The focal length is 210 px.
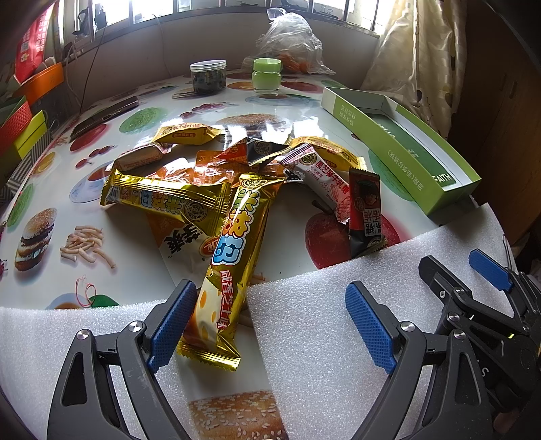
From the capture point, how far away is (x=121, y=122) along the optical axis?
256 mm

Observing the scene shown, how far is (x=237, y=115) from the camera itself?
0.254 meters

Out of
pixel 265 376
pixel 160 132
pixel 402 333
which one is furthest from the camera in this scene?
pixel 160 132

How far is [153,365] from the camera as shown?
0.177ft

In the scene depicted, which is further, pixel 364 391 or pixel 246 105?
pixel 246 105

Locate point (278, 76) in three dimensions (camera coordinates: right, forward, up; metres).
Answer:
(0.017, 0.304, 0.272)

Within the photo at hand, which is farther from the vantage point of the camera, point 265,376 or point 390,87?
point 390,87

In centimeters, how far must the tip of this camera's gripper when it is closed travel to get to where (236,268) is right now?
3.3

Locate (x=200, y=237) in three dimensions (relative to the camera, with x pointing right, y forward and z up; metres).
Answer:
(-0.046, 0.135, -0.006)

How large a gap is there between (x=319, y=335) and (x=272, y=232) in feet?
0.250

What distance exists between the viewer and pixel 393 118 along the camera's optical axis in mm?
302

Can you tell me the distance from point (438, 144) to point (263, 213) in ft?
1.035

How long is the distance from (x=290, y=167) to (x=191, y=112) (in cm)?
20.8

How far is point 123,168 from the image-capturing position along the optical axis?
0.170m

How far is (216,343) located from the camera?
0.086 meters

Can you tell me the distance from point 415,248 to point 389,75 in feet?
2.539

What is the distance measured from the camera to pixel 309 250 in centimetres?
13.9

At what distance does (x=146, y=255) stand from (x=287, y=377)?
11.9cm

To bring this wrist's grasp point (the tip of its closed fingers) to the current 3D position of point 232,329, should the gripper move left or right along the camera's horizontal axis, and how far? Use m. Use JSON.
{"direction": "left", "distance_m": 0.018}

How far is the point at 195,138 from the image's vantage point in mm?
197

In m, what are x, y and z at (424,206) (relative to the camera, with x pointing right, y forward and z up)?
(0.157, 0.167, 0.021)

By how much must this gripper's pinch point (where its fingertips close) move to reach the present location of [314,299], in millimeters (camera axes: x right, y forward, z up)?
(27, -17, -7)

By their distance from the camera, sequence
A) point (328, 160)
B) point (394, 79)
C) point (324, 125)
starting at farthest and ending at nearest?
point (394, 79) → point (324, 125) → point (328, 160)

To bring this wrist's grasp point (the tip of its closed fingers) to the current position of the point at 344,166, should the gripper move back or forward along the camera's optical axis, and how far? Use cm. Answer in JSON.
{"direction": "forward", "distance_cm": 4.1}

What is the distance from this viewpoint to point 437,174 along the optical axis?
0.211 m

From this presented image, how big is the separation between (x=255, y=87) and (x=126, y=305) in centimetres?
37.9

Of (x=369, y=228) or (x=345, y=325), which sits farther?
(x=369, y=228)
